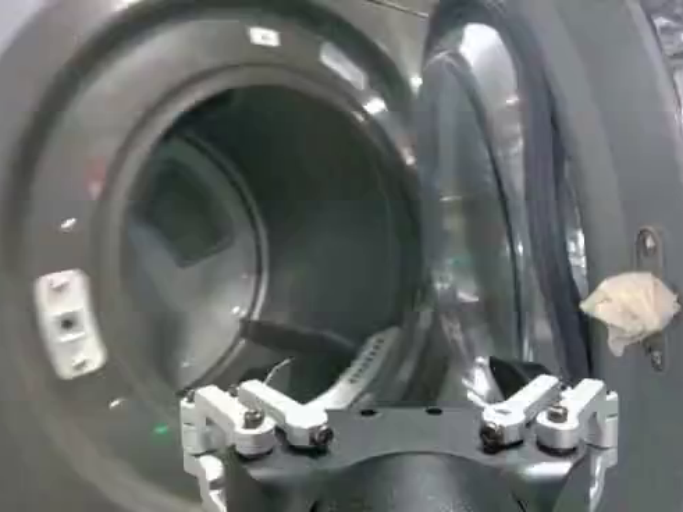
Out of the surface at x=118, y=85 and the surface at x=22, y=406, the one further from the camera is the surface at x=118, y=85.
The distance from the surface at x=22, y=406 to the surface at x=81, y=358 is 50 millimeters.
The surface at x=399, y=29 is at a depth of 575 millimeters.
